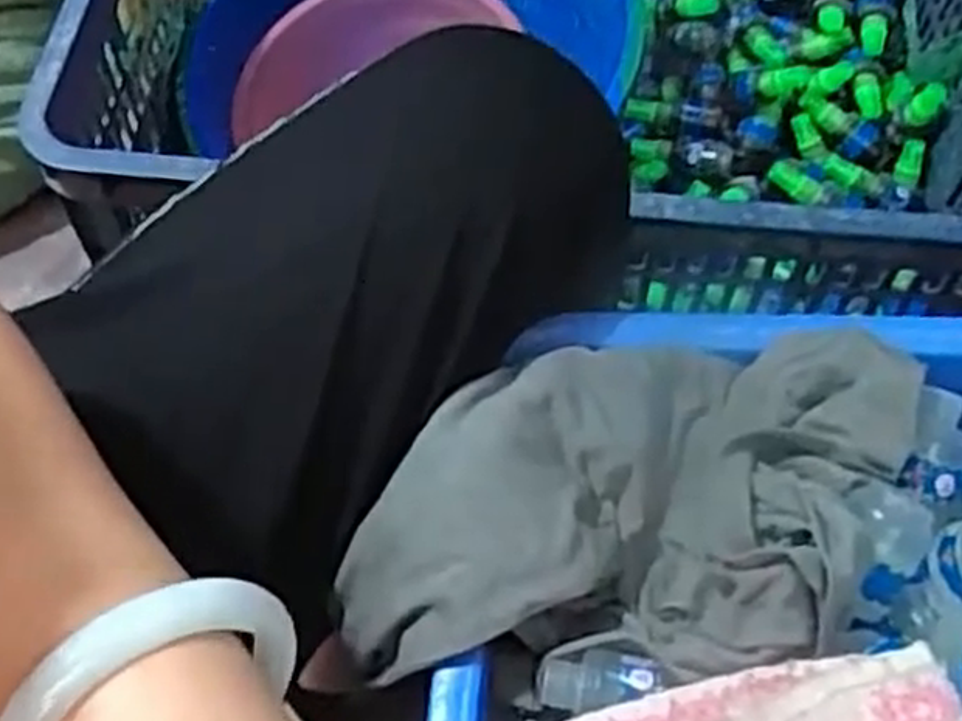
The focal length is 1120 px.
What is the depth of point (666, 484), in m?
0.370
